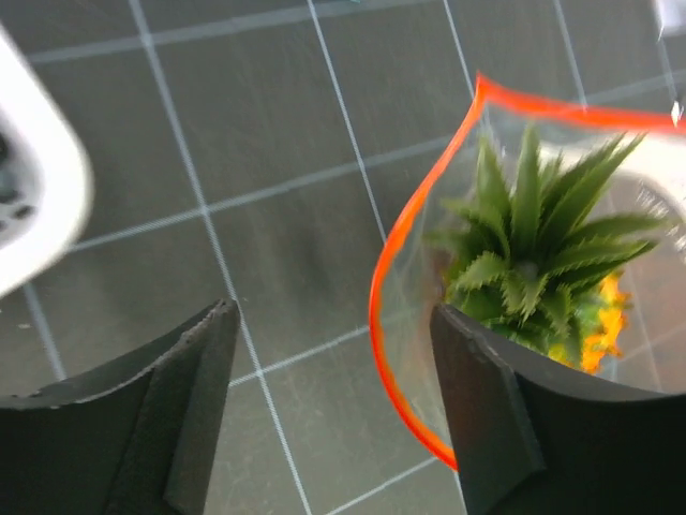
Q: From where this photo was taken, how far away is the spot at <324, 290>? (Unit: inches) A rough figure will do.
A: Its depth is about 11 in.
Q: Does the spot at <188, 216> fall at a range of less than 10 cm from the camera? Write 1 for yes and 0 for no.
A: 0
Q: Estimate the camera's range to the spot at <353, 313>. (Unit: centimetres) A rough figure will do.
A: I'd say 29 cm.
